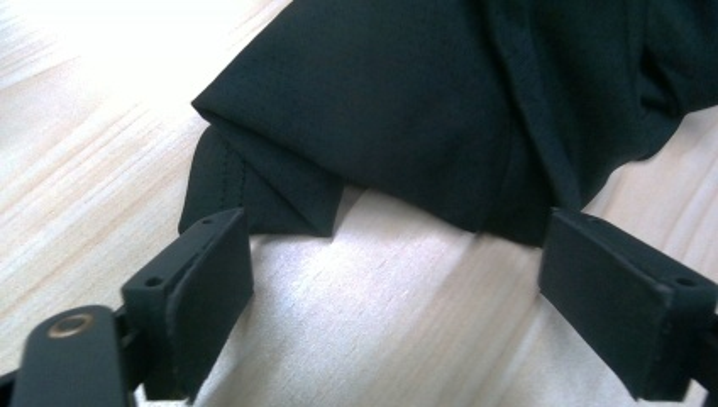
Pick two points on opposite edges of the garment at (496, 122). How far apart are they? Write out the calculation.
Actual span ≈ 16.1 cm
Edges: (210, 122), (678, 122)
Span in the image = 678 - 210 = 468 px
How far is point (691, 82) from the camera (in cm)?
12.0
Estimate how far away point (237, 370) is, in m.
0.096
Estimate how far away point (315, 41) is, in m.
0.104
